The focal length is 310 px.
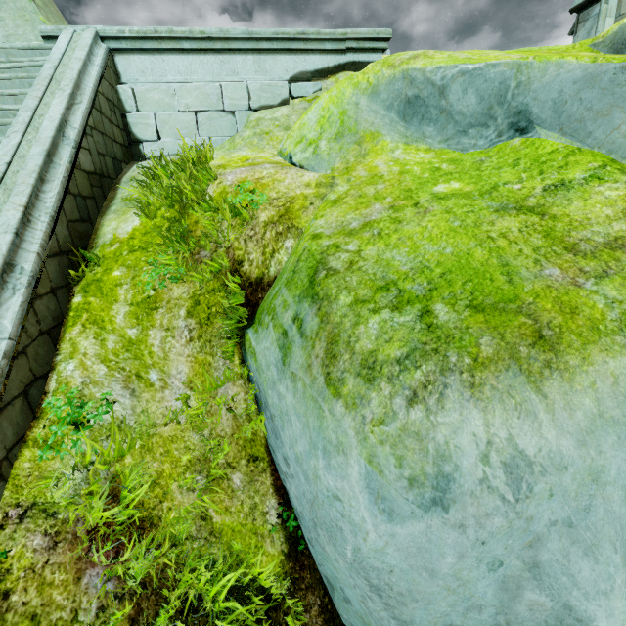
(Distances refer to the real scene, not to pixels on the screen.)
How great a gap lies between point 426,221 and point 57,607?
3.69 m

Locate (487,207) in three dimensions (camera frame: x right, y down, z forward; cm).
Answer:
(150, -90, 269)

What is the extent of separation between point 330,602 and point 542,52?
25.7ft

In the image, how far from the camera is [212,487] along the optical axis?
2.55 metres

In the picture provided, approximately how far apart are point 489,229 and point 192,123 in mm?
5594

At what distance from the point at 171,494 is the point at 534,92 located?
198 inches

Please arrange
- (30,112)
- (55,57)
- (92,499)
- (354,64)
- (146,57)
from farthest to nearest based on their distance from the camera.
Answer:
(354,64)
(146,57)
(55,57)
(30,112)
(92,499)

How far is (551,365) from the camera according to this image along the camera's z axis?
1.69m

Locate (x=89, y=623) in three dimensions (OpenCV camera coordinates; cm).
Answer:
(-137, 191, 192)

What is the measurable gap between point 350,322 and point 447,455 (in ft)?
3.18

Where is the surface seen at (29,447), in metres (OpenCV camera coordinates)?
(-2.12, 1.01, 2.34)

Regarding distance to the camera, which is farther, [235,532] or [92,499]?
[235,532]

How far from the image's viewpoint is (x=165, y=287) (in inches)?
126

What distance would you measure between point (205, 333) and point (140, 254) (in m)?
1.25

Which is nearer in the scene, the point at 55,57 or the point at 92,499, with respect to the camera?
the point at 92,499

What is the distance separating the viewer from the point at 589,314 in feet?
5.82

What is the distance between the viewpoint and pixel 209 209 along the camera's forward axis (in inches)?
143

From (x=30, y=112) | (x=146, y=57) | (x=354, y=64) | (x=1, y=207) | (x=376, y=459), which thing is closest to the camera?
(x=376, y=459)

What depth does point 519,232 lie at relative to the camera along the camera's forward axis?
2.37 m

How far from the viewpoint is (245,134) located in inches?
212

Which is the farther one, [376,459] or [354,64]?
[354,64]

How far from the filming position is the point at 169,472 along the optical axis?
2596mm

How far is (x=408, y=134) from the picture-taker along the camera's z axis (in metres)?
4.02
